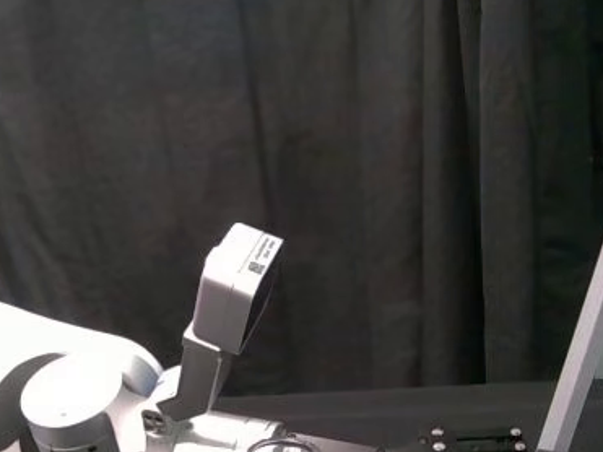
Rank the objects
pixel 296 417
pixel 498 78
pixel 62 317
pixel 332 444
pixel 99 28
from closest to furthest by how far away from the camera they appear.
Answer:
1. pixel 332 444
2. pixel 296 417
3. pixel 498 78
4. pixel 99 28
5. pixel 62 317

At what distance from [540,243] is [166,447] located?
62.1cm

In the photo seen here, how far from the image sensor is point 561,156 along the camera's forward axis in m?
0.822

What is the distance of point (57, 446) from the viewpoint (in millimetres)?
336

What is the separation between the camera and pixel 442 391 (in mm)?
698

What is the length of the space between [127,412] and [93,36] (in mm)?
1009

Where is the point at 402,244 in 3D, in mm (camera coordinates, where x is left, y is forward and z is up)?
(-167, 1096, -33)

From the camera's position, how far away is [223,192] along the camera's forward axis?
120.1cm

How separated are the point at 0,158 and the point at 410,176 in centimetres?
81.6

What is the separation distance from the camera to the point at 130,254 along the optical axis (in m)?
1.261

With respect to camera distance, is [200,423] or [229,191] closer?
[200,423]

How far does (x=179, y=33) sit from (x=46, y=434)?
95.2 centimetres

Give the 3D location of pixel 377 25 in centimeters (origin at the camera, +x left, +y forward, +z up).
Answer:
(-12.2, 107.8, 32.7)

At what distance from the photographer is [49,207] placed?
1270mm

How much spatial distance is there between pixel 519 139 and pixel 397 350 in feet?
1.530

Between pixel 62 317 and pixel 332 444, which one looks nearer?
pixel 332 444

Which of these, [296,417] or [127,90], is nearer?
[296,417]

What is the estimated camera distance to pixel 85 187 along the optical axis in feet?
4.102

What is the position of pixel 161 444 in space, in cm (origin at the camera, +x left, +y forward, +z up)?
(7.5, 33.1, -11.7)

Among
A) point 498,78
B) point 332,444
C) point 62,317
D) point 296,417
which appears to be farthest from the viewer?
point 62,317

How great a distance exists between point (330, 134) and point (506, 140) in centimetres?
38.3

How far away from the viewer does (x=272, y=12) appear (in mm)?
1126

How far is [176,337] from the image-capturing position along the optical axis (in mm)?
1278
